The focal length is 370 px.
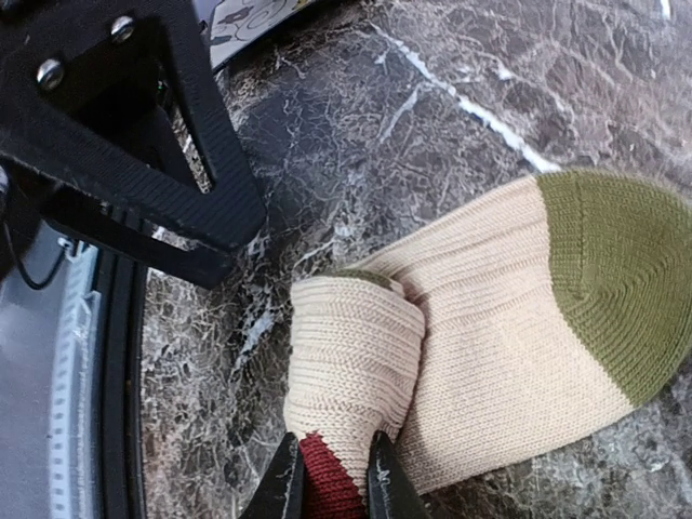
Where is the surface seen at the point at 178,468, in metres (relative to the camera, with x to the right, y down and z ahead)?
(-0.068, 0.091, 0.134)

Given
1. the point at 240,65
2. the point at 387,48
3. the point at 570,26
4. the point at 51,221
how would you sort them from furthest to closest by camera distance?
1. the point at 240,65
2. the point at 387,48
3. the point at 570,26
4. the point at 51,221

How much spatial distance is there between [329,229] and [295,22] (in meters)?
0.215

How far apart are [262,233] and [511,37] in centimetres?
15.4

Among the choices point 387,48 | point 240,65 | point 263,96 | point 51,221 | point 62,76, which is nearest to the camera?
point 62,76

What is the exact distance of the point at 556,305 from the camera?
89 millimetres

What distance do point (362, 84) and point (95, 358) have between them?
22.8cm

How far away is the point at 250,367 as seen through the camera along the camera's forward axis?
0.138m

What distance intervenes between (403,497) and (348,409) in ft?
0.081

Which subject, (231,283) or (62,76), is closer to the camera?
(62,76)

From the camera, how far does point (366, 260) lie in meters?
0.127

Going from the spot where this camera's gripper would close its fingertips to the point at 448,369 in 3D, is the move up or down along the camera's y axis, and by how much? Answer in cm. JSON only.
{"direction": "up", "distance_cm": 2.2}

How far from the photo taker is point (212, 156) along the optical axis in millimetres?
84

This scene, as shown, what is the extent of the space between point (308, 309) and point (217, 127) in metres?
0.053

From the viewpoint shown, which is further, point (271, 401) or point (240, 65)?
point (240, 65)

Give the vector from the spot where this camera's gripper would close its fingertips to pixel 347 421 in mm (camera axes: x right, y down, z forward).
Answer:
(2, -15, -14)

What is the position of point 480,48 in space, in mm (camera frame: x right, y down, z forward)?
(70, -102, 150)

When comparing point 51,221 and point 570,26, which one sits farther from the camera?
point 570,26

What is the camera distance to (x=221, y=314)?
15.8 cm

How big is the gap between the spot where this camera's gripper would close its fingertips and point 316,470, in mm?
23

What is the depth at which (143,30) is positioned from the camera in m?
0.074

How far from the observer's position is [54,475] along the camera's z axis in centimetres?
17.6

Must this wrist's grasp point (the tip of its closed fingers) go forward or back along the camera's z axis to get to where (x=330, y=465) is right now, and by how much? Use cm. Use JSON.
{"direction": "back", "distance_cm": 2.1}

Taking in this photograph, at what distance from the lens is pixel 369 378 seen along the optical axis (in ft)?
0.279

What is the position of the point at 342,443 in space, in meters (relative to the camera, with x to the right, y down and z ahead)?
(0.001, 0.041, 0.076)

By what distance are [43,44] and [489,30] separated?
0.608 ft

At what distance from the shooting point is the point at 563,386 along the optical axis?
3.13 inches
